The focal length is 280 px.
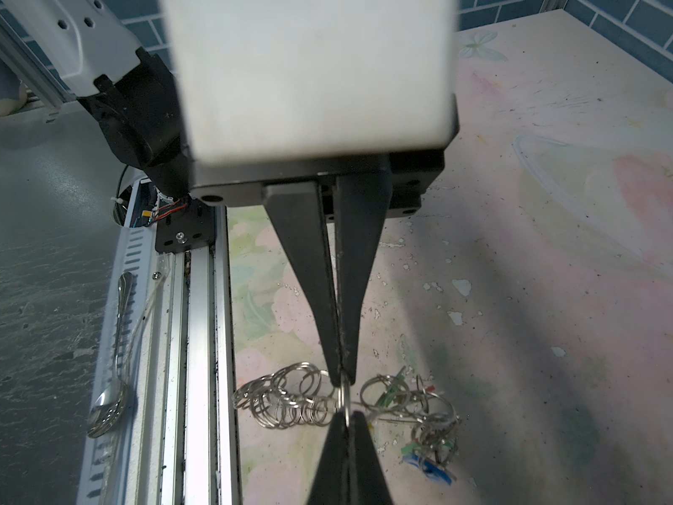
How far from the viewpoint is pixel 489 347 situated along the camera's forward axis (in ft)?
0.88

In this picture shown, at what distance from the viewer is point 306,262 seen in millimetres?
103

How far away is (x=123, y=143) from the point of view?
0.29 meters

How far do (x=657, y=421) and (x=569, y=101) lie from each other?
423mm

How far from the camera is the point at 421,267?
0.32m

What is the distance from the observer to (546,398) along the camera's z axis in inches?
9.51

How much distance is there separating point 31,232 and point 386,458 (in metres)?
0.52

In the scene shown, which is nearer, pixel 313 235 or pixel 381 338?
pixel 313 235

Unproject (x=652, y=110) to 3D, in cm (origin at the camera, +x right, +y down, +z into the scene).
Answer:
(46.8, -19.8, 41.6)

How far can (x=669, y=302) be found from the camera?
274mm

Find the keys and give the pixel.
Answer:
(428, 420)

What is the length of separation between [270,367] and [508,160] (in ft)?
1.29

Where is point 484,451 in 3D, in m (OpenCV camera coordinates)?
(0.122, 0.154, 0.226)

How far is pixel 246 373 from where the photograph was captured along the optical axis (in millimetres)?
279

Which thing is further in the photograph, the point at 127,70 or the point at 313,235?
the point at 127,70

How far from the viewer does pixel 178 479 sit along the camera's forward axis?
0.24 meters

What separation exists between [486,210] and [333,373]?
316 mm
